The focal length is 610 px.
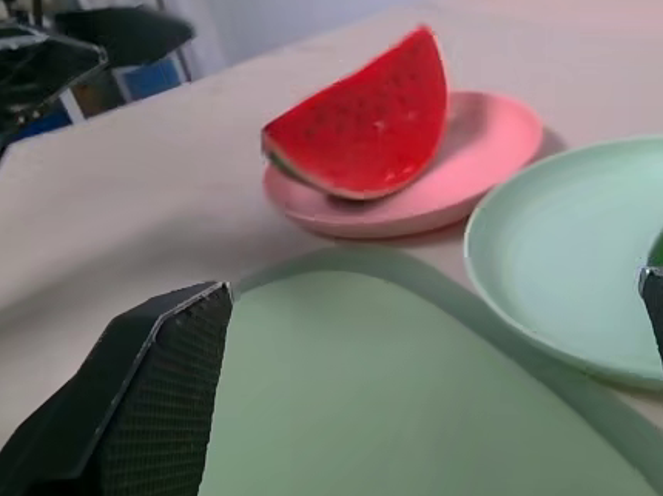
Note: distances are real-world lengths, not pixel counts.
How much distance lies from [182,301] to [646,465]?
0.592ft

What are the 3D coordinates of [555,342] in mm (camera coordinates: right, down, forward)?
(89, 38, 234)

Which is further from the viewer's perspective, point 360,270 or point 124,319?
point 360,270

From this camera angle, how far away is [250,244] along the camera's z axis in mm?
389

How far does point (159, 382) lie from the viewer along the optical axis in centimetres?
7.2

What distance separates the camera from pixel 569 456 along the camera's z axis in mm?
206

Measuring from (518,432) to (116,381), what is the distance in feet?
0.617

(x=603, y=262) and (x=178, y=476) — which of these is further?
(x=603, y=262)

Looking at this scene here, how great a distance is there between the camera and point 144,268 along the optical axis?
39.8 centimetres

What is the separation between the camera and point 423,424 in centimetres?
23.7

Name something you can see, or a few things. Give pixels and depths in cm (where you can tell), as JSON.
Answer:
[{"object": "pink plate", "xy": [487, 142], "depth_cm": 41.8}, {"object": "pale green mat", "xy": [420, 473], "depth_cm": 21.8}, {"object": "red watermelon wedge", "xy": [363, 120], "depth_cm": 40.7}, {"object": "mint plate", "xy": [574, 236], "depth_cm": 30.3}, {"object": "beige bench", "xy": [156, 180]}]

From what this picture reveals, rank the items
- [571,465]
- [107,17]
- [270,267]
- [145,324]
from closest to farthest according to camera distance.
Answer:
[145,324] < [571,465] < [107,17] < [270,267]

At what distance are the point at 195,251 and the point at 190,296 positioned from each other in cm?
31.8

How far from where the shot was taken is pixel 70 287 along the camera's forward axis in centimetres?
40.5

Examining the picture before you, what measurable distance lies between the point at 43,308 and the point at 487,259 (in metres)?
0.273

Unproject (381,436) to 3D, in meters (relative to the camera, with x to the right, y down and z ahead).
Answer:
(0.020, 0.074, 0.237)

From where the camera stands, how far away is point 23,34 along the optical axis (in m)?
0.252

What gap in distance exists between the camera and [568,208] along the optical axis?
12.74 inches
